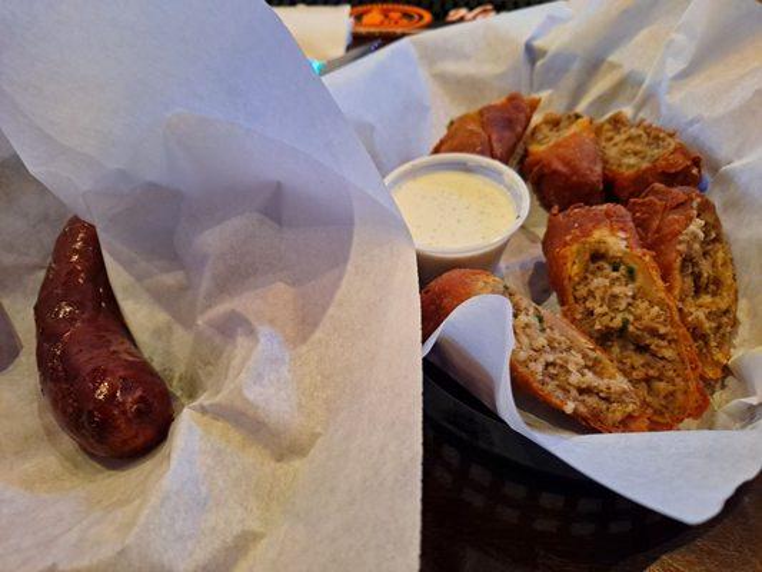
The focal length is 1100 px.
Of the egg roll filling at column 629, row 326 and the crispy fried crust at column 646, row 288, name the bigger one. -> The crispy fried crust
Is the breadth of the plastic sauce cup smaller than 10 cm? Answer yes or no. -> Yes
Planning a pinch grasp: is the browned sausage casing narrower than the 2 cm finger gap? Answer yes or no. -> No
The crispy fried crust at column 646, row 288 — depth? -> 43.9 cm
